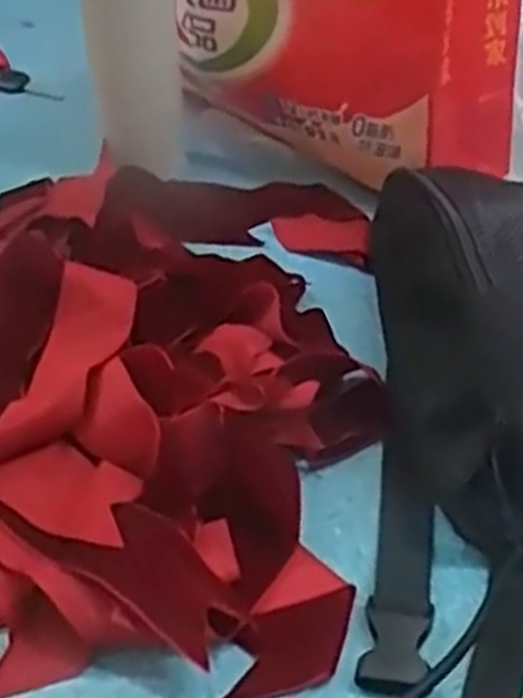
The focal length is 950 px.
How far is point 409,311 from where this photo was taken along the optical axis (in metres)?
0.51

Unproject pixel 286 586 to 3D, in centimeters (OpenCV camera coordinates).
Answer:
(1.2, 10.3, 43.2)

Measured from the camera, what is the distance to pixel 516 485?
0.43 m

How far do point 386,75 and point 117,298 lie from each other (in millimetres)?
235

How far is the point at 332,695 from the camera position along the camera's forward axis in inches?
15.59

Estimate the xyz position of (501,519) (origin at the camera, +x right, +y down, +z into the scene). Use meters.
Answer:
(0.108, 0.076, 0.428)

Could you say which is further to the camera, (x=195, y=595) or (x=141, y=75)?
(x=141, y=75)

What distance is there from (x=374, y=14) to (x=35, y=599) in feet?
1.27

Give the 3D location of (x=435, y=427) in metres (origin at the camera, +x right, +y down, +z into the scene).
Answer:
(0.083, 0.037, 0.451)

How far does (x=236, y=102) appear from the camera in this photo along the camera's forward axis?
69.4 cm

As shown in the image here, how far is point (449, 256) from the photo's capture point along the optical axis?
0.49 metres

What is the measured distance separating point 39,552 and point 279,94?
0.37m

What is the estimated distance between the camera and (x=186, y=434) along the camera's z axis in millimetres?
463

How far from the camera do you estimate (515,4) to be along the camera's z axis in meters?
0.61

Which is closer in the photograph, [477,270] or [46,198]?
[477,270]

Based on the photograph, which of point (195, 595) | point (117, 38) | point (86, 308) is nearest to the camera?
point (195, 595)

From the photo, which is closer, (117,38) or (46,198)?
(46,198)

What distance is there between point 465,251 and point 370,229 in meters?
0.15

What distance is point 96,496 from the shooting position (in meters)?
0.44

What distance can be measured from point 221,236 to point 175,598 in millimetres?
301

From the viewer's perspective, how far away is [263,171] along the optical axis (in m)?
0.70

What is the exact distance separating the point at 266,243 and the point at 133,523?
266 mm

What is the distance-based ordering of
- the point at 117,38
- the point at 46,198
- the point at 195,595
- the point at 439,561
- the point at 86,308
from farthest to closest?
the point at 117,38 → the point at 46,198 → the point at 86,308 → the point at 439,561 → the point at 195,595
